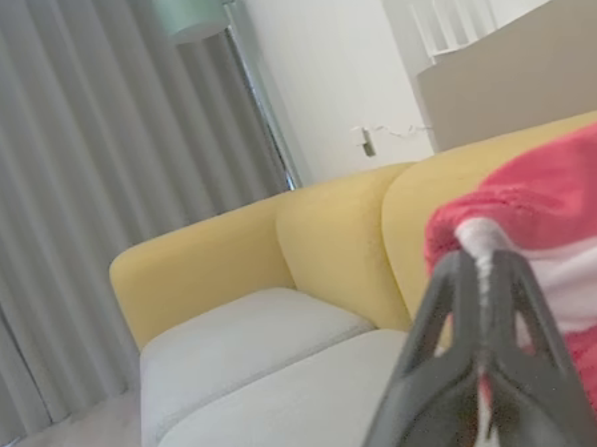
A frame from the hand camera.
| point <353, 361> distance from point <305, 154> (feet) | 7 |
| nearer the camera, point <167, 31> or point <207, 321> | point <207, 321> |
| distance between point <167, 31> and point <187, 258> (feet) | 5 |
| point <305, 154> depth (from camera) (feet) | 11 |
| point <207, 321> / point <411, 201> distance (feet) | 4 |
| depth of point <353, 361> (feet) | 4 |
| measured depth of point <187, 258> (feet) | 9 |
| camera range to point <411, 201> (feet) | 4 |
